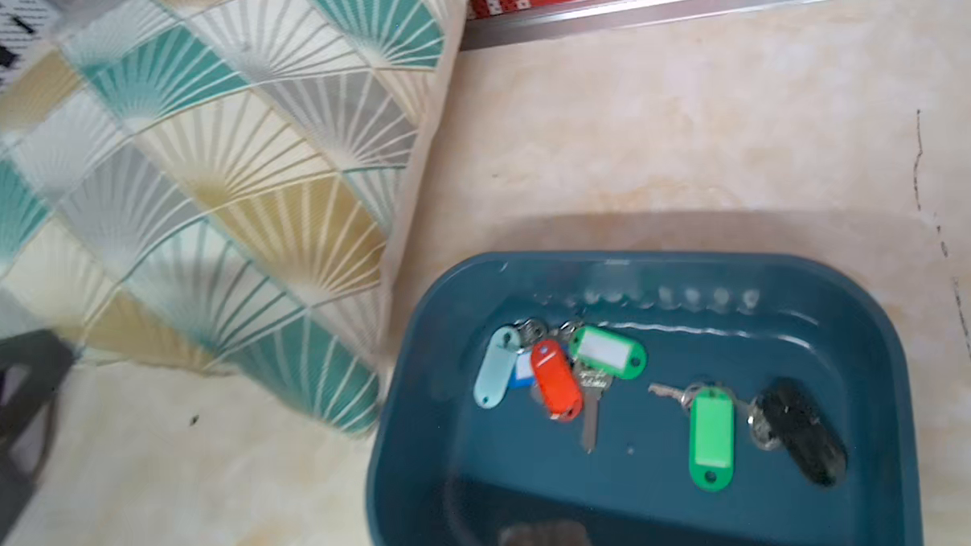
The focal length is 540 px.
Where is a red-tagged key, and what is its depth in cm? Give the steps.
Position in the image: (552, 372)
Endpoints: (538, 343), (573, 418)
Apparent span = sqrt((573 - 538)**2 + (418 - 343)**2) = 83 px
Actual span ~ 4.8 cm
Depth = focal length * actual span / apparent span = 540 * 4.8 / 83 = 31.2 cm
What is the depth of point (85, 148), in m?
0.333
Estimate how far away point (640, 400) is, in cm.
31.4
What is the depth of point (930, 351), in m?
0.276
